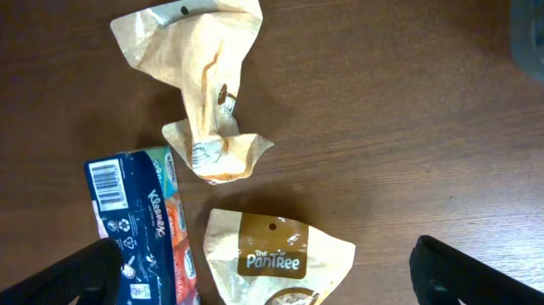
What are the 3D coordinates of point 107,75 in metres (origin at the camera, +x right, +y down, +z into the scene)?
(-0.191, -0.090, 0.328)

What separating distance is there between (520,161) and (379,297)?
19.7 cm

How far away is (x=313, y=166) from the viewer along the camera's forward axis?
0.984ft

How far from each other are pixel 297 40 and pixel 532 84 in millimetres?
228

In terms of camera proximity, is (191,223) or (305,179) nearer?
(305,179)

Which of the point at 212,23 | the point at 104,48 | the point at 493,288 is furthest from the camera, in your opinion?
the point at 104,48

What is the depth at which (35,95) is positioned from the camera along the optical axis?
345mm

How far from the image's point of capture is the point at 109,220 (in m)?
0.262

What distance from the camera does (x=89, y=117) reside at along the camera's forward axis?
336mm

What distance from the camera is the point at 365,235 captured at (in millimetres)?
297

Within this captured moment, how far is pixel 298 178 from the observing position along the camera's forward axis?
0.995 feet

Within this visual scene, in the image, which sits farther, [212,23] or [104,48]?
[104,48]

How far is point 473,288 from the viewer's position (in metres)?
0.066

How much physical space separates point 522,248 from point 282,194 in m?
0.245

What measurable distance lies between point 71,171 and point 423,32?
42.4cm

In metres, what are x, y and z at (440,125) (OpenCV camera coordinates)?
(0.168, -0.027, 0.277)

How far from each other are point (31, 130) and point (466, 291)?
17.69 inches

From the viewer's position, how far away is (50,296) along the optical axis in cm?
6.5

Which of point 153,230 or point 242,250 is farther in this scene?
point 242,250

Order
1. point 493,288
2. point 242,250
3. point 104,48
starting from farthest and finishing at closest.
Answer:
1. point 104,48
2. point 242,250
3. point 493,288

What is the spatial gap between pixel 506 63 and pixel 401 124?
0.360 ft

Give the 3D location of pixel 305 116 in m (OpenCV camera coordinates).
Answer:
(0.036, -0.037, 0.297)

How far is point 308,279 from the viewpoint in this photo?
274mm
